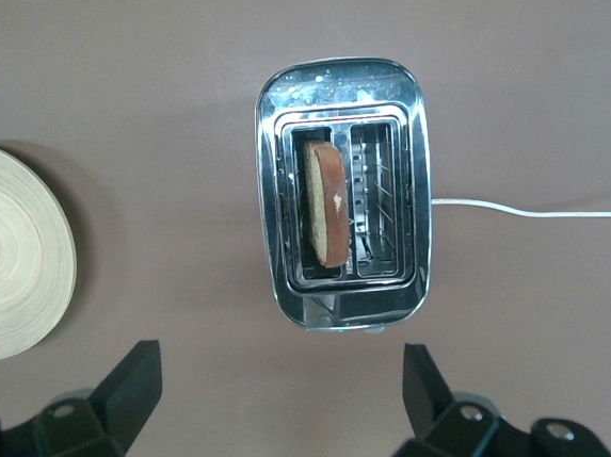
Left or right of the claw is the toaster at (342, 93)? -> right
Looking at the wrist feed, should the fingers be moved up or down to point at the toaster at (342, 93)? -> up
Compute the distance along the gripper's forward axis from the finger tips to the toaster at (342, 93). (in centimeters) Round it. Number only. -> 21
